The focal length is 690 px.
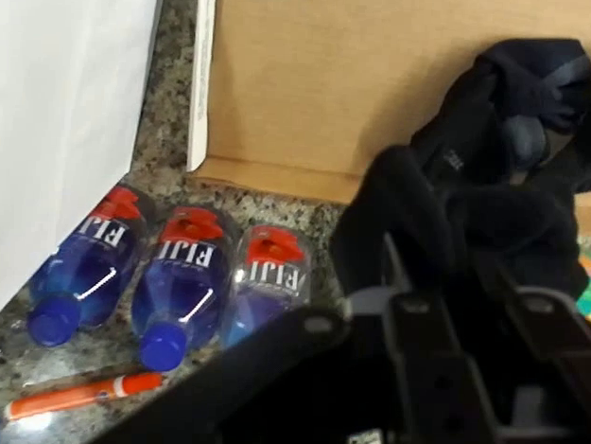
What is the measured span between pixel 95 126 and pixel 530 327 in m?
0.393

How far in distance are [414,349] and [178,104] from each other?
48.8 centimetres

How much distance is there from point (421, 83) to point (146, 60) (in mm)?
217

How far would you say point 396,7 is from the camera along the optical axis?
52.6cm

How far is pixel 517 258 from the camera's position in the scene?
16.2 cm

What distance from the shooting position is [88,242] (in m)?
0.508

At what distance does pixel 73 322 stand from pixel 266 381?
0.388 m

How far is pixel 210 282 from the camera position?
51.3 centimetres

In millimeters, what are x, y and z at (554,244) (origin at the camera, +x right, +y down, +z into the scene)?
(64, 6, 169)

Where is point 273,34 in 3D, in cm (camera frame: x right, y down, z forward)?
(-1.7, -14.7, 54.1)

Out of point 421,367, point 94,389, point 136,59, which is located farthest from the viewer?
point 94,389

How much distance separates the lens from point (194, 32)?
1.785ft

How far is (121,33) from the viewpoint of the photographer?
0.455 m

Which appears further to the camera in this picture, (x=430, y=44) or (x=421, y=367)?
(x=430, y=44)

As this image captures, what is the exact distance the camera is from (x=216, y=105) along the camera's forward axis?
22.40 inches

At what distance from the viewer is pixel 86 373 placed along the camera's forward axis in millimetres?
553

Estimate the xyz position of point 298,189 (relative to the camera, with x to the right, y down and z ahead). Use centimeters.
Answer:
(0.3, -2.6, 56.6)

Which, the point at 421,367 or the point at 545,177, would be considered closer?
the point at 421,367

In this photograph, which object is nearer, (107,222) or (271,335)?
(271,335)

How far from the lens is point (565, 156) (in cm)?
53.3

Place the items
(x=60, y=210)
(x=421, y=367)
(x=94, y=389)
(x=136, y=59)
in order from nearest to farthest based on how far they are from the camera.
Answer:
(x=421, y=367) < (x=60, y=210) < (x=136, y=59) < (x=94, y=389)

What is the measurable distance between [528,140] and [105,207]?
1.107 feet
